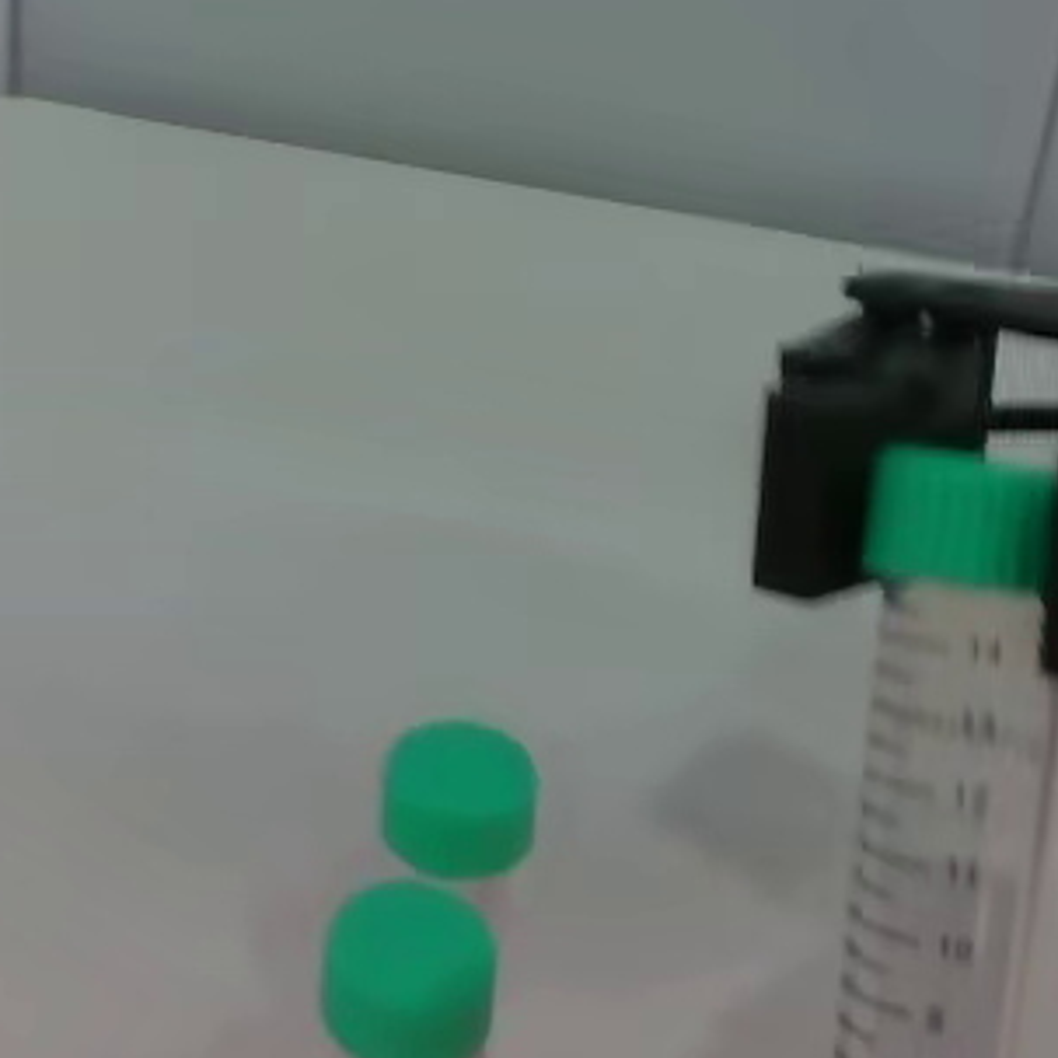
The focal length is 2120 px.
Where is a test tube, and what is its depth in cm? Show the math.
Pixel: (410, 948)
Edge pixels: (322, 996), (494, 996)
Size in pixels = 494 - 322 = 172 px
True size ≈ 2.0 cm
Depth = focal length · true size / size in pixels = 2120 · 2.0 / 172 = 24.7 cm
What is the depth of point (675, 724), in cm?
49.6
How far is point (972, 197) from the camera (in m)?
0.769
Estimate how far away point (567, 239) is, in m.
0.741
